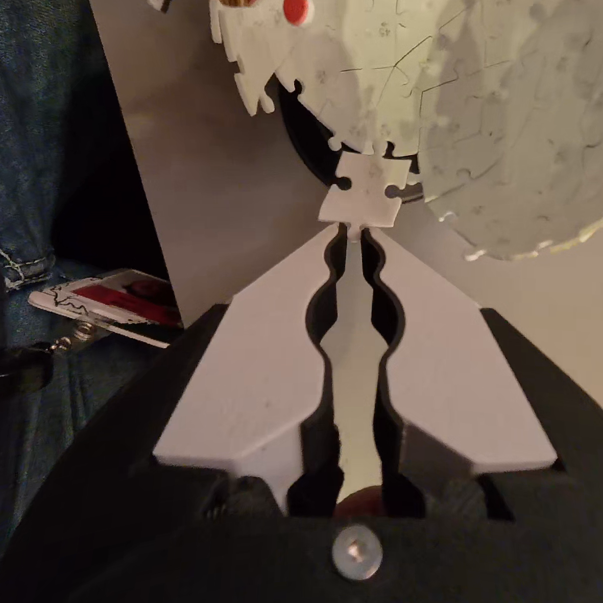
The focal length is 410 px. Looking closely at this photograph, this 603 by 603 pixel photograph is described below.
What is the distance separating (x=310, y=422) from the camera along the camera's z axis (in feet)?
0.235

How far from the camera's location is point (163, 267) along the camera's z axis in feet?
0.953

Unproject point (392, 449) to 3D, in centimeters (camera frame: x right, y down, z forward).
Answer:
(1.7, 2.6, 7.4)

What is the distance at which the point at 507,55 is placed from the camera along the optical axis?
6.7 cm

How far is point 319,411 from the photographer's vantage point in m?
0.073

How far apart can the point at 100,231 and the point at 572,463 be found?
0.272 meters

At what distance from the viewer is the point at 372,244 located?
4.66 inches

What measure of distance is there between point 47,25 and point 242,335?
0.197 metres

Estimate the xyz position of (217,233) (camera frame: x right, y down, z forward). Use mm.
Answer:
(-34, -29, 177)

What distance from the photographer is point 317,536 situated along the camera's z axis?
0.054m

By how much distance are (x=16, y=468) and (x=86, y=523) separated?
0.162 m

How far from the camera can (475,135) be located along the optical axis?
0.084 meters

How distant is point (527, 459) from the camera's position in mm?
62
